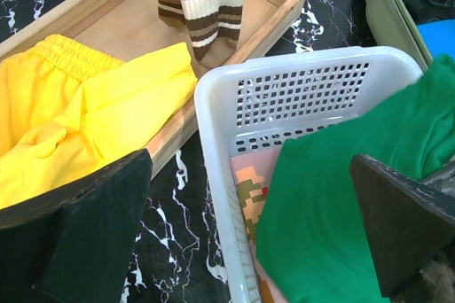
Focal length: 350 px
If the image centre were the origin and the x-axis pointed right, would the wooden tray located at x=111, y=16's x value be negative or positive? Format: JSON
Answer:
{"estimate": "negative"}
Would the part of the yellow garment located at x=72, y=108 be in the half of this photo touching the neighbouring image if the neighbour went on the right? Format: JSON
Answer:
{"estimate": "no"}
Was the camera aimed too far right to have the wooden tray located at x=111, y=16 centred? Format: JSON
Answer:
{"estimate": "yes"}
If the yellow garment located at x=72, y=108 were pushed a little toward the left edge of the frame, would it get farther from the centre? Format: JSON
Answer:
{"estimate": "yes"}
